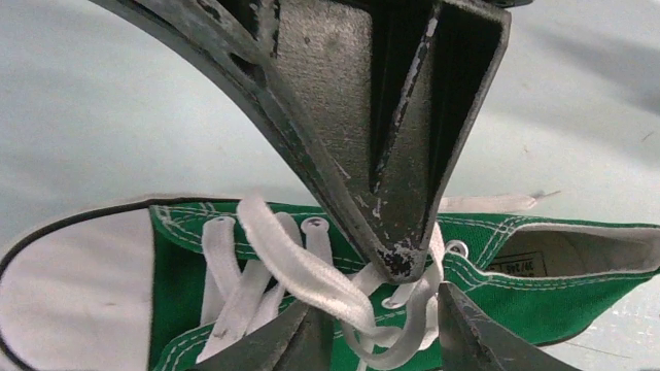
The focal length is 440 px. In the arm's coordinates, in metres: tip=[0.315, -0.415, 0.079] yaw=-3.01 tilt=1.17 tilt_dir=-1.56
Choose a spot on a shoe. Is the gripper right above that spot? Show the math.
Shoe: at (106, 304)
Where the gripper would land: (383, 290)
Gap right in the picture ≈ -0.093 m
Gap up in the picture ≈ -0.004 m
Picture right, in the arm's axes = (cos(yaw), sin(yaw)) = (cos(-3.01), sin(-3.01)) = (-0.991, -0.131)
Picture up, in the arm's axes = (-sin(yaw), cos(yaw)) = (0.131, -0.991)
Move = gap right × picture right + gap up × picture up = -0.093 × (-0.991, -0.131) + (-0.004) × (0.131, -0.991) = (0.092, 0.016) m
Goal = tip + move = (0.315, -0.415) + (0.092, 0.016) = (0.407, -0.399) m
Distance to move = √(0.092² + 0.016²) = 0.093 m
Lined up (within 0.02 m)? 0.093 ≥ 0.02, so no
